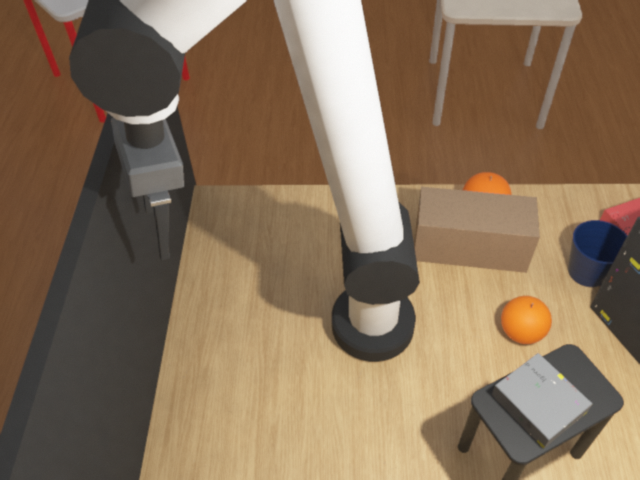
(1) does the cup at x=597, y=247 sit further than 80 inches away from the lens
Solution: No.
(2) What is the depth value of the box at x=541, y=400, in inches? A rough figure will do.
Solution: Approximately 30 inches.
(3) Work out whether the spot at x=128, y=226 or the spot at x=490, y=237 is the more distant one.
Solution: The spot at x=490, y=237.
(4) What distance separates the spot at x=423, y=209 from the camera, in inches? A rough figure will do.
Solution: Approximately 42 inches.
